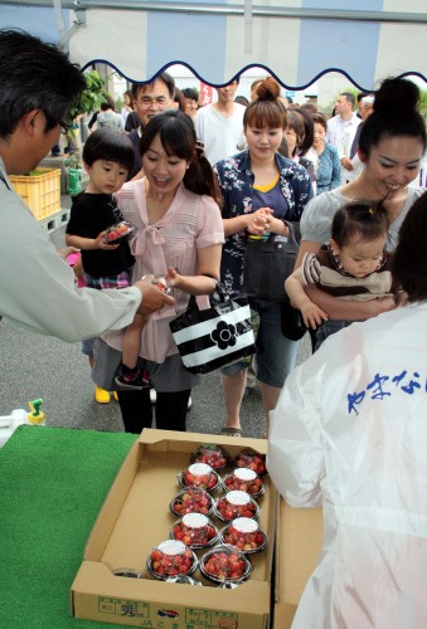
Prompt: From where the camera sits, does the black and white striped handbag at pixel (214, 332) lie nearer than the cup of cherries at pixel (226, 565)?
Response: no

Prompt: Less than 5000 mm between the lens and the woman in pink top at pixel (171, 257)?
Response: yes

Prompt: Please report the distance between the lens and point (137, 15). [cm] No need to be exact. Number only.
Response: 305

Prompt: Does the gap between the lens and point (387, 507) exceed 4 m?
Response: no

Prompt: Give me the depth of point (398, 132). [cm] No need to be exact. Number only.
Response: 275

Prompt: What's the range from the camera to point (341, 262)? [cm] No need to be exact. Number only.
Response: 286

